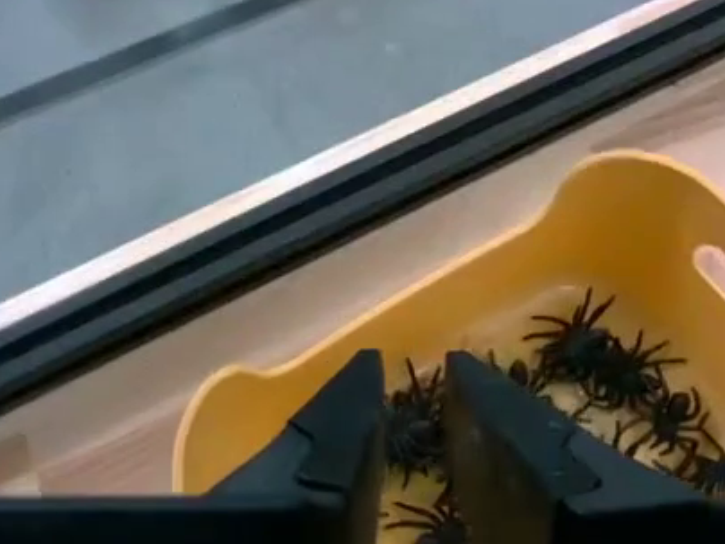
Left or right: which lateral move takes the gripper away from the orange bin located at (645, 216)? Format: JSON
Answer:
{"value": "left"}
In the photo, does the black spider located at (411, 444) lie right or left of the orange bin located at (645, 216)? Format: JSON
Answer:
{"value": "left"}
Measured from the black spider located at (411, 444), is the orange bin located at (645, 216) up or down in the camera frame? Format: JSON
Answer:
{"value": "up"}
